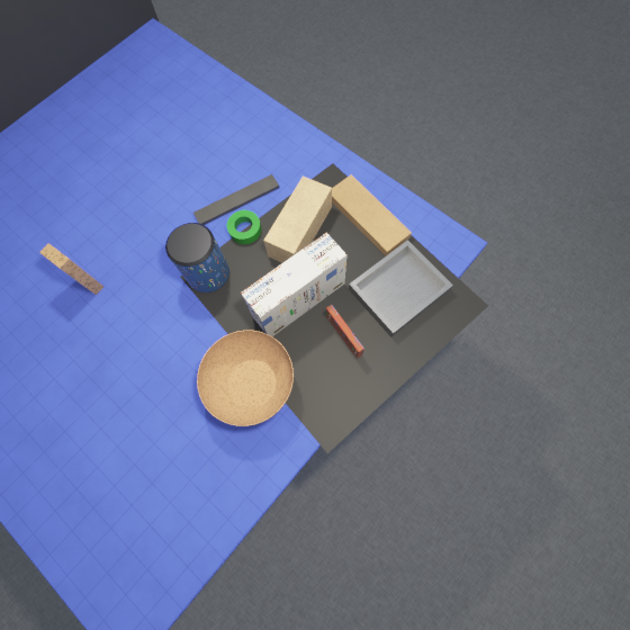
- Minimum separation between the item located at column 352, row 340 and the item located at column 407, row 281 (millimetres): 49
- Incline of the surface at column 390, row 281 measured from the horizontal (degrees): 0
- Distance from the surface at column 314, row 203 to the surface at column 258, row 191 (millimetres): 132
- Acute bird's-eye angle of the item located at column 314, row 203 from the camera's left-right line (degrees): 63
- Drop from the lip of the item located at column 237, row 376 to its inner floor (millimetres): 57
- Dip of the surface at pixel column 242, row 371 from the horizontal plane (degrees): 0
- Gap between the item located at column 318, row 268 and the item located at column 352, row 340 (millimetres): 28
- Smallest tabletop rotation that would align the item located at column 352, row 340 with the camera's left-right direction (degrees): 56
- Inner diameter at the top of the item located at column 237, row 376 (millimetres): 138
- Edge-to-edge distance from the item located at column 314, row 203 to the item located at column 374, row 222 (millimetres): 7
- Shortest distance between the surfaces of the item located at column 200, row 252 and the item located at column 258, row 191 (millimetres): 60
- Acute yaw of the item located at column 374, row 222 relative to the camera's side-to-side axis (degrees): 51
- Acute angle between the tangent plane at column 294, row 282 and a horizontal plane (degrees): 1
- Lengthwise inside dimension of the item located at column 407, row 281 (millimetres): 114
